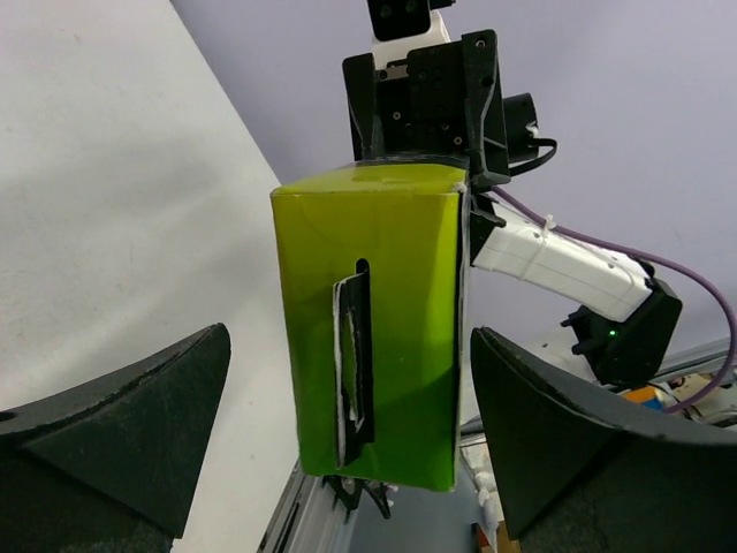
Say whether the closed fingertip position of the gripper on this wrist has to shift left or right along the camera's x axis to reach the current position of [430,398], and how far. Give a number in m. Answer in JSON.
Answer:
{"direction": "right", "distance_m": 0.024}

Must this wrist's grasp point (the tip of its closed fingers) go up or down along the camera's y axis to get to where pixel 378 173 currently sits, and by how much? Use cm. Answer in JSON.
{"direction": "up", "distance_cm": 5.3}

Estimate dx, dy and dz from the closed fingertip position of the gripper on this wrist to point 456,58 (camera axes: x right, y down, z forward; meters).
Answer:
(0.066, -0.167, 0.152)

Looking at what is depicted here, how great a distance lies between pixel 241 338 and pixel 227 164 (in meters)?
0.28

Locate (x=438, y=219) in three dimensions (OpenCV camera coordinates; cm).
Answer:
(1.9, -1.6, 11.8)

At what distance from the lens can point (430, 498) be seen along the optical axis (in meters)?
0.81

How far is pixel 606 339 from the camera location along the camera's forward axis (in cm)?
48.0

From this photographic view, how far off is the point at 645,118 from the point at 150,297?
2.405 ft

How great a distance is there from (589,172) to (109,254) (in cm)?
69.4

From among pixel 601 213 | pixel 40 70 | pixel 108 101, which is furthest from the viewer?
pixel 601 213

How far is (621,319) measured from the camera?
0.47 metres

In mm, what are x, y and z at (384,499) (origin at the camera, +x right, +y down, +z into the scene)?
(25, 299, 620)

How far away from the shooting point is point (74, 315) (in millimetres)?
364

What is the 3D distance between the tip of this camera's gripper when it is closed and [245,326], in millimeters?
429

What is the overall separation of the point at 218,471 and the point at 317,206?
1.261 ft

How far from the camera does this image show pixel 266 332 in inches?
23.00

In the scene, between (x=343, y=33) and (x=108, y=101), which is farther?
(x=343, y=33)

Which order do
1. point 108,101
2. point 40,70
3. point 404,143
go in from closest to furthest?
point 404,143 < point 40,70 < point 108,101

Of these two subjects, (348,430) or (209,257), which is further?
(209,257)

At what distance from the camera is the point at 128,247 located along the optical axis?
44.3 centimetres

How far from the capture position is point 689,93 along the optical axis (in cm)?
66.1

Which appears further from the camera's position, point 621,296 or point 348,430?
point 621,296

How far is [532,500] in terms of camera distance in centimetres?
9.4

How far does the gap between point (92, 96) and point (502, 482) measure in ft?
1.82

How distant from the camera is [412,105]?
0.32 m

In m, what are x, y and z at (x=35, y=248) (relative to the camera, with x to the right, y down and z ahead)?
(-0.265, -0.027, 0.358)

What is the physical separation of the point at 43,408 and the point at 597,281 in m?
0.47
